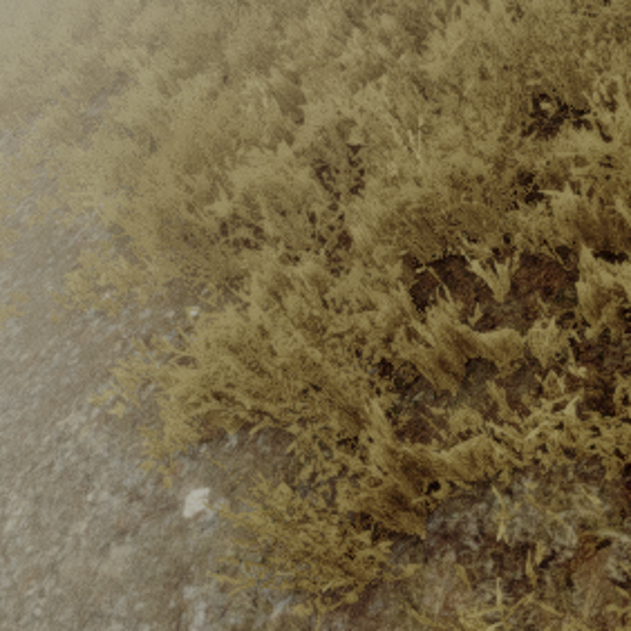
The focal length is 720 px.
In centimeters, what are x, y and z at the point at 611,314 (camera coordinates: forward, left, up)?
(254, -111, 1)

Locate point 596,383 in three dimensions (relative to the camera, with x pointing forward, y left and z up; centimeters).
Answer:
(255, -106, -26)

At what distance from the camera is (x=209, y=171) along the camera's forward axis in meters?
4.70

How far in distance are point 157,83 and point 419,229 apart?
414 cm

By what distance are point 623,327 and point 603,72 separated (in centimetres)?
136

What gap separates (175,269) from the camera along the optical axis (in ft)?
14.0

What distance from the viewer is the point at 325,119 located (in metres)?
4.56

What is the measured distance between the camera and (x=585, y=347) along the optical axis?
2697mm

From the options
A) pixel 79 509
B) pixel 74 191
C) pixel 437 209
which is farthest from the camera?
pixel 74 191

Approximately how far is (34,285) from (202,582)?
3.72m

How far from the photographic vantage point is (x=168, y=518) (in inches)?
135

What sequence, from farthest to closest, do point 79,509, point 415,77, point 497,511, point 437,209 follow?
1. point 415,77
2. point 79,509
3. point 437,209
4. point 497,511

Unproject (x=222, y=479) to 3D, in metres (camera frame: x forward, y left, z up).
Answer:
(3.40, 0.41, -0.78)

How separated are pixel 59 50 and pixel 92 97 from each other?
1.36 meters

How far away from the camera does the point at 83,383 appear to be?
4696 mm

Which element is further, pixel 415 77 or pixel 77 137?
pixel 77 137

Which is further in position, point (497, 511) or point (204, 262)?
point (204, 262)

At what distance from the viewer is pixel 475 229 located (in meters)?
3.37

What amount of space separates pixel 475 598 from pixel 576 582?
1.16 ft

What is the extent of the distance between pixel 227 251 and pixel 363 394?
163 cm

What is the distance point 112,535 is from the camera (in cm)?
358

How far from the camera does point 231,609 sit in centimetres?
285
